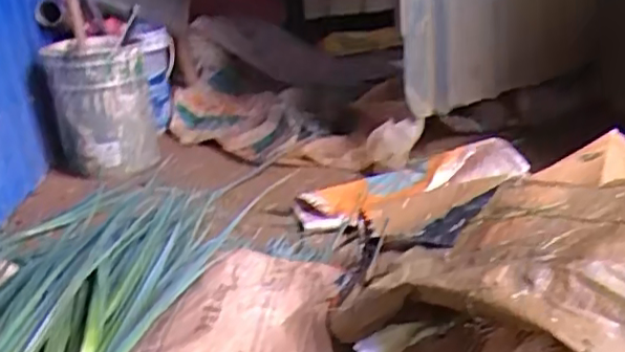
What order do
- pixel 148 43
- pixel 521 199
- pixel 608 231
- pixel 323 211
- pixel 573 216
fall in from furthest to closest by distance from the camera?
pixel 148 43 → pixel 323 211 → pixel 521 199 → pixel 573 216 → pixel 608 231

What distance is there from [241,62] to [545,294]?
2354 millimetres

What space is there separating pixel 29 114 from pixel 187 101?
61.6 centimetres

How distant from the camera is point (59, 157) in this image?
188.0 cm

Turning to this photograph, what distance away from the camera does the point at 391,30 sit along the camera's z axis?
1.570m

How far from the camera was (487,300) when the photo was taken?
64.0cm

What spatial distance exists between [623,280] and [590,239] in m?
0.078

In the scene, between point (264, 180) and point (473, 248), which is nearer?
point (473, 248)

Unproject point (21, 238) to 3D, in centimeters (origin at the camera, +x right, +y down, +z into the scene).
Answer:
(-56.8, 12.2, 127.6)

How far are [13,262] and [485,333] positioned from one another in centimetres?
87.2

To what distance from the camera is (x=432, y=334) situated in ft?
2.446

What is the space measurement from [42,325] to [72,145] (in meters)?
1.087

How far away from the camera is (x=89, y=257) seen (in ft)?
2.884

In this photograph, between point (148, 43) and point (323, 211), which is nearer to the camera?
point (323, 211)

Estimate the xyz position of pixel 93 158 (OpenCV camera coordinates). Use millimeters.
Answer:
(-611, -48, 1828)

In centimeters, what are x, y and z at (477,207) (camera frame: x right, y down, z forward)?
(24.6, 4.8, 97.3)

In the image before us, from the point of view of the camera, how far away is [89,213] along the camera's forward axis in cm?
142.3

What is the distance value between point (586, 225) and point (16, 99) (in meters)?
1.437

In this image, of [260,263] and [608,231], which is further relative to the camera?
[260,263]

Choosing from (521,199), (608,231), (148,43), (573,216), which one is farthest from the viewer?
(148,43)

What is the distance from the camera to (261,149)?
6.303ft

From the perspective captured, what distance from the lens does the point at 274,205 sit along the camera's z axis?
5.262 ft

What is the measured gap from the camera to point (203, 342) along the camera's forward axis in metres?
0.790
